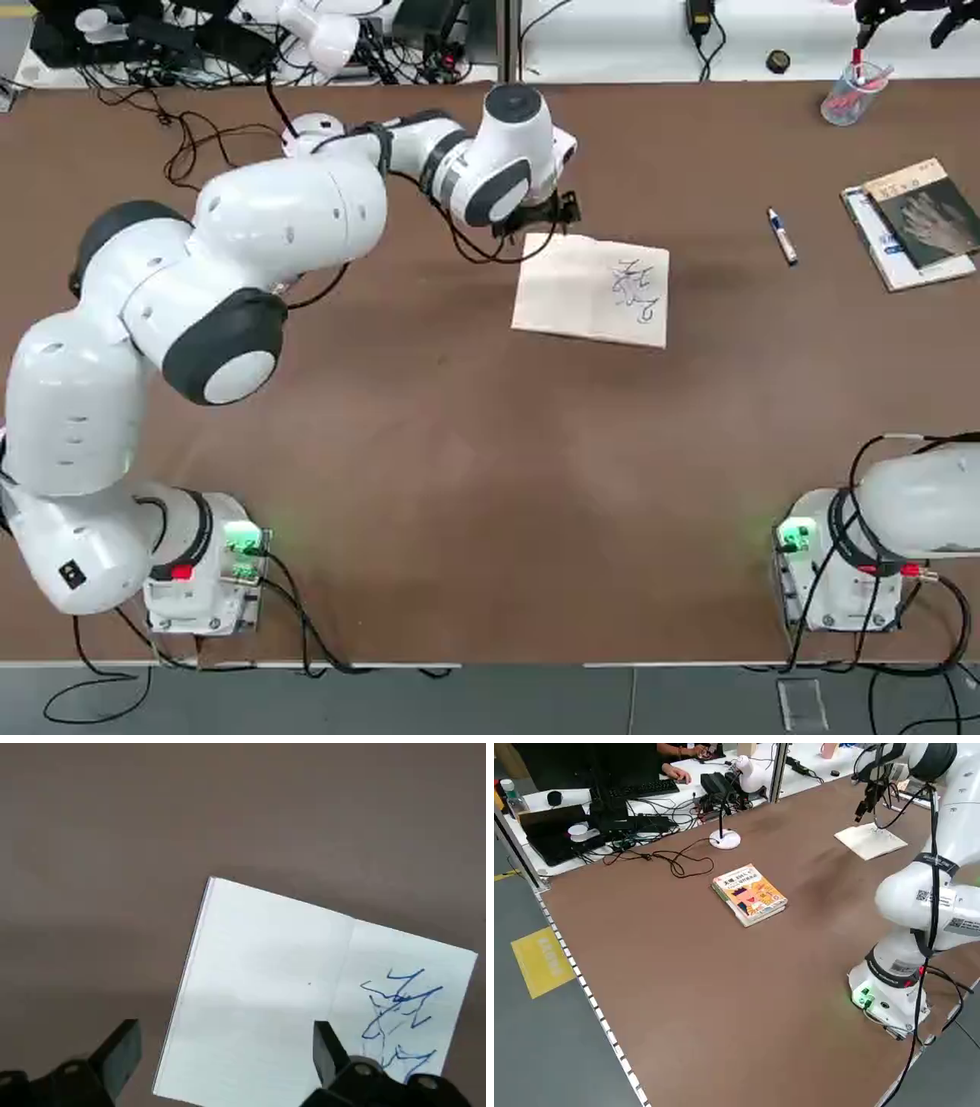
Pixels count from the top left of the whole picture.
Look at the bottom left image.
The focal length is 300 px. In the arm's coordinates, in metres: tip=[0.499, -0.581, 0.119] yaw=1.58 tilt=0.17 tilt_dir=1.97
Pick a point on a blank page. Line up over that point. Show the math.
Blank page: at (266, 994)
Going straight down, the gripper lands at: (217, 976)
Error right in the picture ≈ 0.045 m
Error up in the picture ≈ -0.017 m
Picture right, in the arm's axes = (cos(yaw), sin(yaw)) = (cos(1.58), sin(1.58)) = (-0.009, 1.000)
Picture up, in the arm's axes = (-sin(yaw), cos(yaw)) = (-1.000, -0.009)
Move = error right × picture right + error up × picture up = 0.045 × (-0.009, 1.000) + (-0.017) × (-1.000, -0.009) = (0.017, 0.045) m
Target = tip + move = (0.499, -0.581) + (0.017, 0.045) = (0.516, -0.536) m
Length of the move = √(0.017² + 0.045²) = 0.048 m
Already lined up (within 0.02 m)? 0.048 ≥ 0.02, so no
